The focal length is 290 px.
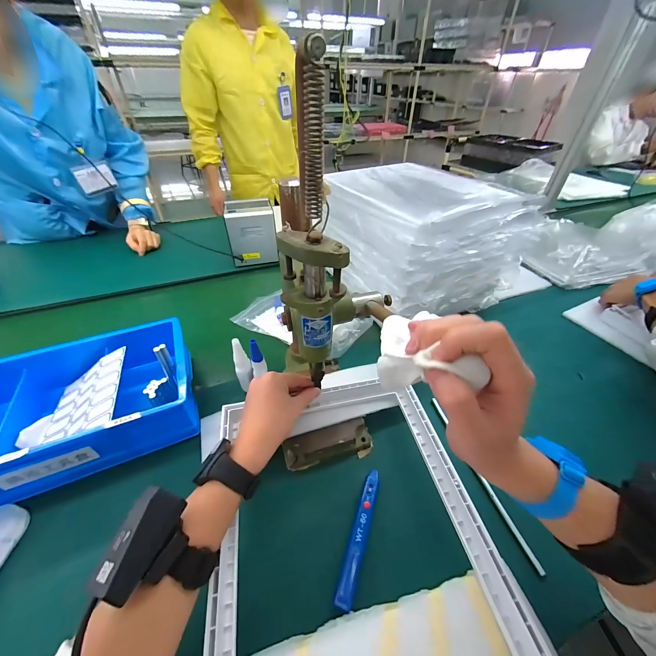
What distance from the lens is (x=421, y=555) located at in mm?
325

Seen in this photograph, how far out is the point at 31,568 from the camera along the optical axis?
0.340m

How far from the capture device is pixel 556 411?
28.30 inches

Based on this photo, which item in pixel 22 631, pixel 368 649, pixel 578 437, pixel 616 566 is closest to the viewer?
pixel 616 566

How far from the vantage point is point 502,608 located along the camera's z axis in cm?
26.5

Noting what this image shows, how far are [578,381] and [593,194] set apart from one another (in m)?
0.870

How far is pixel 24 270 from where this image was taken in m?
0.833

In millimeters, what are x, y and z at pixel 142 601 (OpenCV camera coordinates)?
(-139, 205, 215)

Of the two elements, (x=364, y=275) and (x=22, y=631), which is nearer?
(x=22, y=631)

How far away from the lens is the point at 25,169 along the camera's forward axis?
721mm

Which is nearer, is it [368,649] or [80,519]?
[368,649]

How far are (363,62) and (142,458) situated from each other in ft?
9.310

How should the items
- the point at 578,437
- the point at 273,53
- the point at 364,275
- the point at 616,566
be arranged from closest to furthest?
the point at 616,566, the point at 364,275, the point at 578,437, the point at 273,53

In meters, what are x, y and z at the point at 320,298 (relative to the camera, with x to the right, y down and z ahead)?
(-0.008, -0.031, 0.298)

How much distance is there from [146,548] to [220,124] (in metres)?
1.348

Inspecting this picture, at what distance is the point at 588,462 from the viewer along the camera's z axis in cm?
66.5

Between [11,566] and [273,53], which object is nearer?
[11,566]

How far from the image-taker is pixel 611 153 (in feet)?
4.522

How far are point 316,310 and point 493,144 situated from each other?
5.697 feet

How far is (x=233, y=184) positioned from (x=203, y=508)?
1.279 meters

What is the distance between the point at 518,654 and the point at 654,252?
86.6 cm

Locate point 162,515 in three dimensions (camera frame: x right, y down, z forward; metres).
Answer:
(-0.133, 0.151, 0.231)

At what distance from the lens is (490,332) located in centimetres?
18.2
